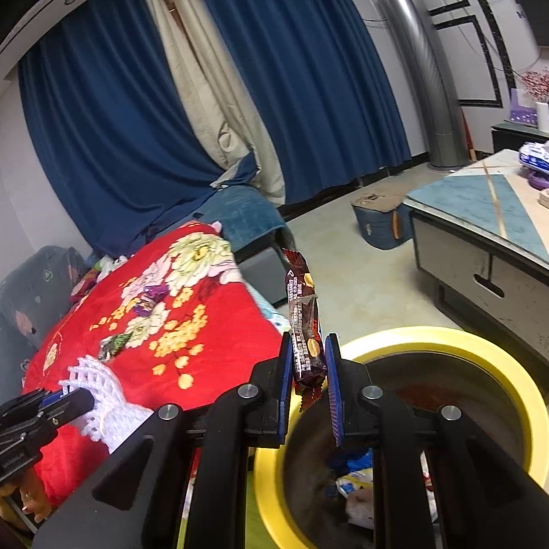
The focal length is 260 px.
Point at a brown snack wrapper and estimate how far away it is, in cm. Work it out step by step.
Pixel: (302, 313)
Edge pixels: (291, 329), (320, 326)
Size in the image = √((320 − 291)² + (329 − 326)²) = 29 px
Physical size ≈ 1.3 cm
Depth = focal length × physical size ÷ size in the image = 260 × 1.3 ÷ 29 = 11.7 cm
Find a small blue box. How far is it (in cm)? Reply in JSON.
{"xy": [379, 224], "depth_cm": 118.9}
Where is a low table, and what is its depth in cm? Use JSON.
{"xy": [502, 228], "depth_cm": 44.8}
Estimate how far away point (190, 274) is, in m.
0.391
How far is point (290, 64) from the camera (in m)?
1.359
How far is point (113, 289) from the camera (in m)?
0.543
